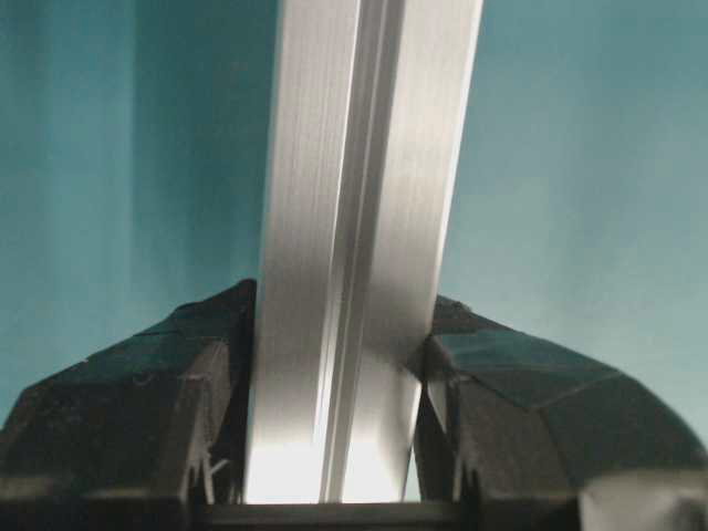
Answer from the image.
How far from the point at <465, 282> is the point at <543, 190> (mm)? Answer in JSON. -> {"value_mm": 41}
What's the distance from my viewpoint to the point at <656, 353> (mm)? Answer in JSON. -> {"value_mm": 254}
Tell me the distance between the camera and the point at <465, 282>. [mm] Answer in JSON. -> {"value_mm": 245}
How far is the point at <601, 320> from me, looking through this camera (mm)? Answer in JSON. -> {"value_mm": 250}
How far from the camera would you say the point at <574, 139> is (mm)? Answer in JSON. -> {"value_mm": 230}
Estimate depth: the point at <574, 120>. [mm] Answer in JSON. -> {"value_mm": 228}
Give me the depth of the point at <543, 190>. [mm] Answer in JSON. -> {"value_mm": 235}
